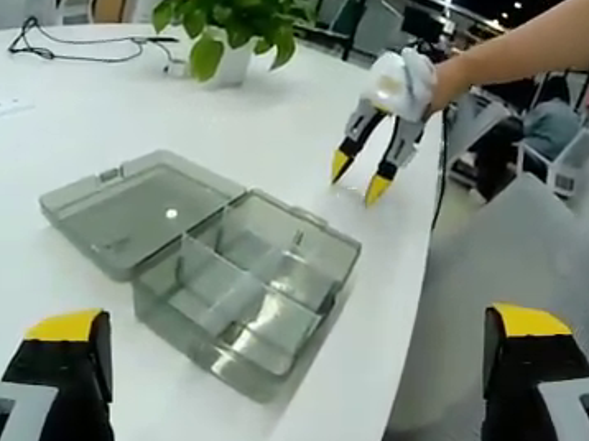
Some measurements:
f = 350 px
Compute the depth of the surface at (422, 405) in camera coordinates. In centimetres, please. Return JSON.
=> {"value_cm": 23}
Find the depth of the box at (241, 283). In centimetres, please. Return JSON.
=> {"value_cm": 29}
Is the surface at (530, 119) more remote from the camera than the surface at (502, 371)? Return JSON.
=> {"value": true}
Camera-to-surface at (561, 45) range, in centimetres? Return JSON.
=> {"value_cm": 27}
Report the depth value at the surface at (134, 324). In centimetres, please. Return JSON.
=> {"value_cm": 22}
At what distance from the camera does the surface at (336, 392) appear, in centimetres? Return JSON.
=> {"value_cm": 23}
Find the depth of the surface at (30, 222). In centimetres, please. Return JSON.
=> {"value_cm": 24}
